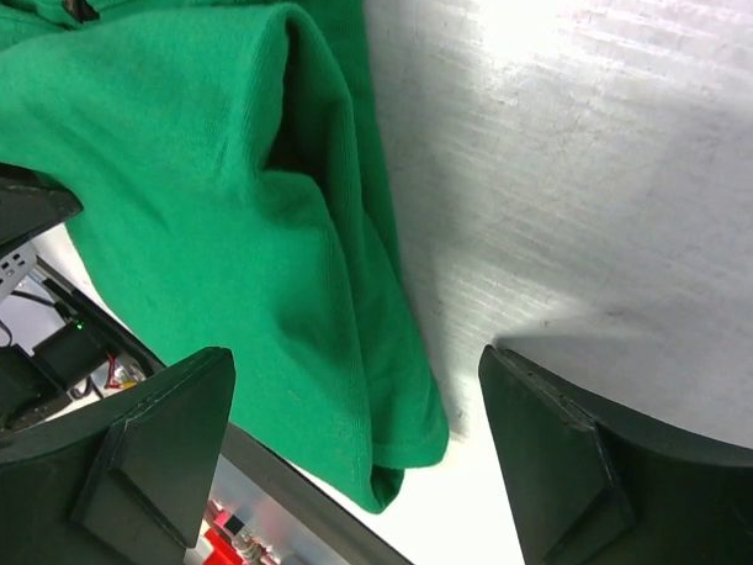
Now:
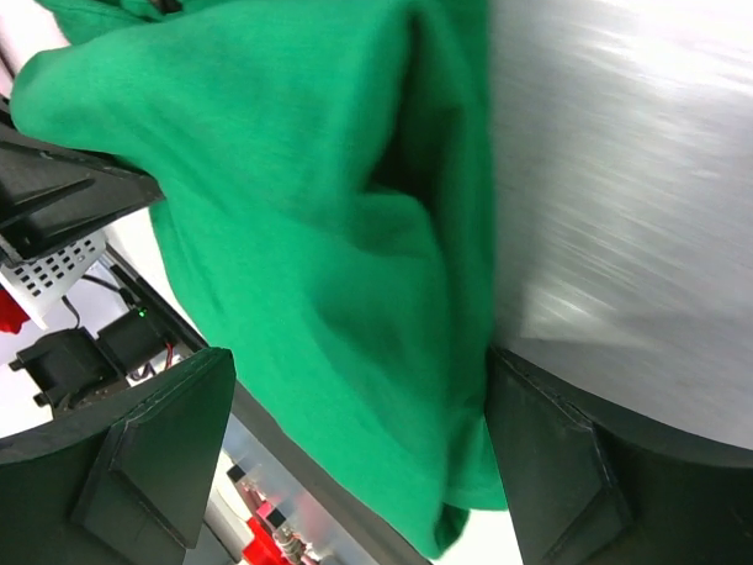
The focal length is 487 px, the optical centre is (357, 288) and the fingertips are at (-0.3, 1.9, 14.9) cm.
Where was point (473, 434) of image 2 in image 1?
[401, 397]
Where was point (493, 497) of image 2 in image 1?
[418, 453]
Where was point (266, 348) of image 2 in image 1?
[205, 339]
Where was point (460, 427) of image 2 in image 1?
[386, 390]
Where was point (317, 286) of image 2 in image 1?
[243, 269]
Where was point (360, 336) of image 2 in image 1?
[288, 311]
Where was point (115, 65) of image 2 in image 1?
[37, 70]
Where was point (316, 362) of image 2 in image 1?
[251, 343]
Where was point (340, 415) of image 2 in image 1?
[279, 392]
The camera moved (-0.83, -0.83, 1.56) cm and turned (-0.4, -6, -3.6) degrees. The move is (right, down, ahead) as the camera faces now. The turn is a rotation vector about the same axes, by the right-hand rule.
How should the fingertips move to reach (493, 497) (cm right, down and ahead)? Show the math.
In image 1: (418, 453)
Lens distortion: small
Without the rotation = (418, 453) rotated by (0.4, 6, 3.6) degrees = (460, 457)
Disparity in y = 457 - 497 = -40 px
Pixels from centre = 457 - 288 = 169 px
Depth = (focal length * move down - pixels from centre * move ahead) / disparity = (487 * (-0.83) - 169 * 1.56) / (-40) = (-404.21 - 263.64) / (-40) = -667.85 / (-40) = 16.7 cm
Right of the camera = (x - centre x) * depth / focal length = (493 - 357) * 16.7 / 487 = 4.7 cm
Down from the camera = (y - centre y) * depth / focal length = (497 - 288) * 16.7 / 487 = 7.2 cm
Offset = (right, down, depth) - fingertips = (4.7, 7.2, 16.7) - (-0.3, 1.9, 14.9) = (5.0, 5.3, 1.8) cm
Would the fingertips close on that exact spot? no
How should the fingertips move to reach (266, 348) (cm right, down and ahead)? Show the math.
In image 1: (205, 339)
Lens distortion: small
Without the rotation = (205, 339) rotated by (0.4, 6, 3.6) degrees = (257, 326)
Disparity in y = 326 - 348 = -22 px
Pixels from centre = 326 - 288 = 38 px
Depth = (focal length * move down - pixels from centre * move ahead) / disparity = (487 * (-0.83) - 38 * 1.56) / (-22) = (-404.21 - 59.28) / (-22) = -463.49 / (-22) = 21.1 cm
Right of the camera = (x - centre x) * depth / focal length = (266 - 357) * 21.1 / 487 = -3.9 cm
Down from the camera = (y - centre y) * depth / focal length = (348 - 288) * 21.1 / 487 = 2.6 cm
Offset = (right, down, depth) - fingertips = (-3.9, 2.6, 21.1) - (-0.3, 1.9, 14.9) = (-3.6, 0.7, 6.2) cm
Would the fingertips close on that exact spot? no
